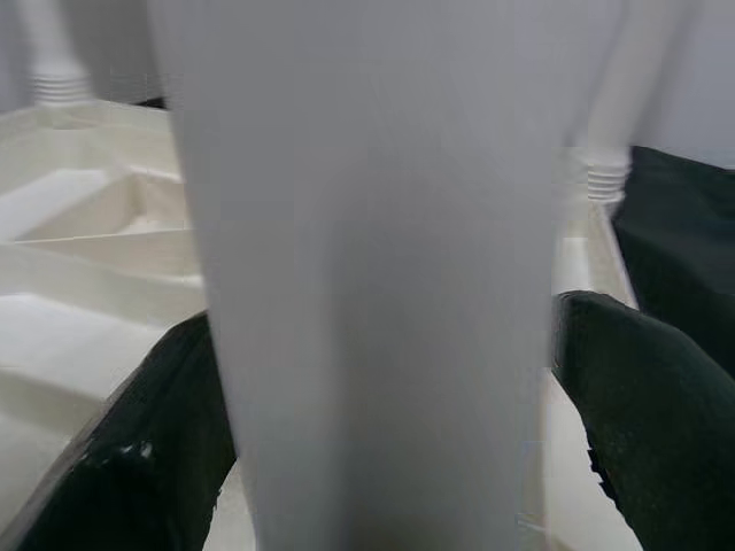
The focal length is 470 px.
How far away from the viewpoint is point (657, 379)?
0.067m

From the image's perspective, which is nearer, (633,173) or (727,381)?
(727,381)

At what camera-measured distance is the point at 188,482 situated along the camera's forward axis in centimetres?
6.3

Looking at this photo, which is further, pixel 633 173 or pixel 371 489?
pixel 633 173

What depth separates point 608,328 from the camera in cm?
7.6

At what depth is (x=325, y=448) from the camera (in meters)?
0.062

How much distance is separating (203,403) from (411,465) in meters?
0.030

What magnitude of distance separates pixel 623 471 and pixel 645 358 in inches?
0.70

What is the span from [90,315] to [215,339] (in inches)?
7.63

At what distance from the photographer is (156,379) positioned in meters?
0.065

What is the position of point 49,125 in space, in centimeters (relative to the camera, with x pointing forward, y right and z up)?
(33.9, -23.1, 10.6)

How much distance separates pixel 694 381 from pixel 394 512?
0.146 ft

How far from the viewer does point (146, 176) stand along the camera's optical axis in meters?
0.314

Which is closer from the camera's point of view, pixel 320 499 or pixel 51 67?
pixel 320 499

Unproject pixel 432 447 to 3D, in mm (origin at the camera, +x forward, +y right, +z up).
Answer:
(59, 8, -22)

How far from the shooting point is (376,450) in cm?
5.9

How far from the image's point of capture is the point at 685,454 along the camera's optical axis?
0.062m

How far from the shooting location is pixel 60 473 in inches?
2.21

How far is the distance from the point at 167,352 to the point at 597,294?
74 mm

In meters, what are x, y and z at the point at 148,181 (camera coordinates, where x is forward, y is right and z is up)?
(0.309, -0.145, 0.059)

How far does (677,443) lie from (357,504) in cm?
4.4
